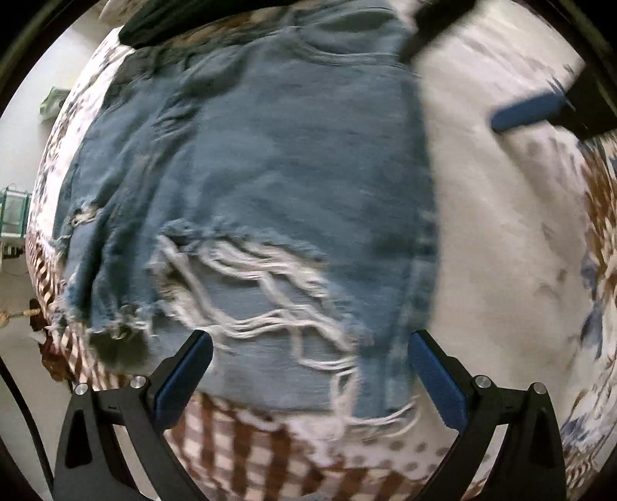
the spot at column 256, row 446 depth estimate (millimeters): 135
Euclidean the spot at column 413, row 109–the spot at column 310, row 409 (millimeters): 247
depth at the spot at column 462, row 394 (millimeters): 63
